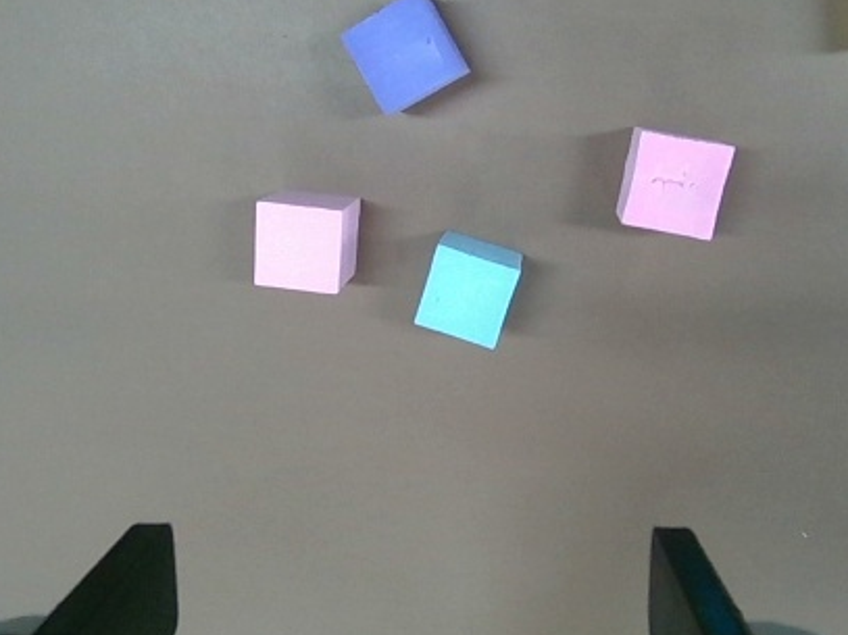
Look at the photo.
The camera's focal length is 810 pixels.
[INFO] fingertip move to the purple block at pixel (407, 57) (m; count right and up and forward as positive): [-0.027, 0.168, 0.378]
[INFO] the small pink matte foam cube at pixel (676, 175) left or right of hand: right
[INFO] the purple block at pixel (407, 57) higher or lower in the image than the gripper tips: higher
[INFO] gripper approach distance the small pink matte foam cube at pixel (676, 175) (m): 0.373
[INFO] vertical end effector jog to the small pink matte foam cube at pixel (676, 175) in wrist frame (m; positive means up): 0.091
